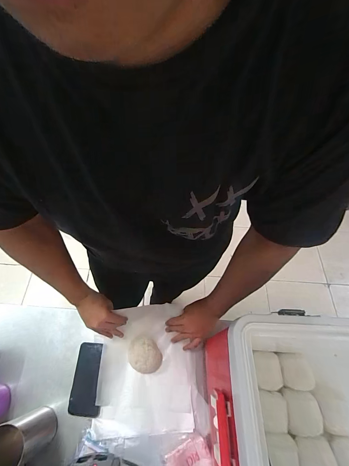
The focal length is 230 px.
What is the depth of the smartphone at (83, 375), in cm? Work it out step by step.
Opposite edges: (87, 342), (83, 417)
Physical span across the line of sight ≈ 20.0 cm
Span in the image = √((87 − 83)² + (417 − 342)²) = 75 px
Depth = focal length × physical span ÷ span in the image = 230 × 20.0 ÷ 75 = 61.3 cm
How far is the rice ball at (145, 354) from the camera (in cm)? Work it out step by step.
Opposite edges: (145, 335), (145, 374)
Physical span across the line of sight ≈ 10.4 cm
Span in the image = 374 − 335 = 39 px
Depth = focal length × physical span ÷ span in the image = 230 × 10.4 ÷ 39 = 61.3 cm
